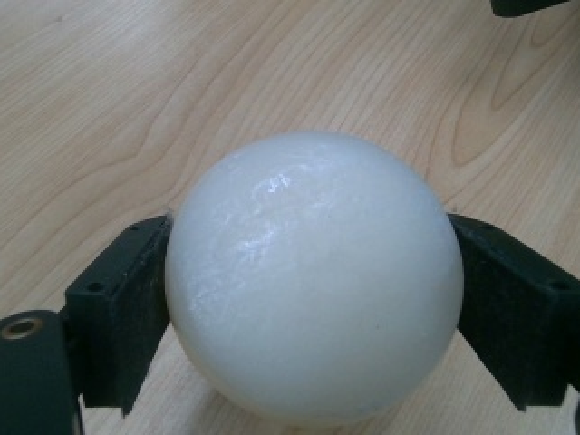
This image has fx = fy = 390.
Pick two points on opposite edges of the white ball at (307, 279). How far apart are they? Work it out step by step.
Actual size ≈ 6.0 cm
Endpoints: (167, 279), (461, 279)
Size in pixels = 461 − 167 = 294 px
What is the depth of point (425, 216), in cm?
7.8
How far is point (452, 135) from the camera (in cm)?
17.7
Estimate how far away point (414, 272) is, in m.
0.073
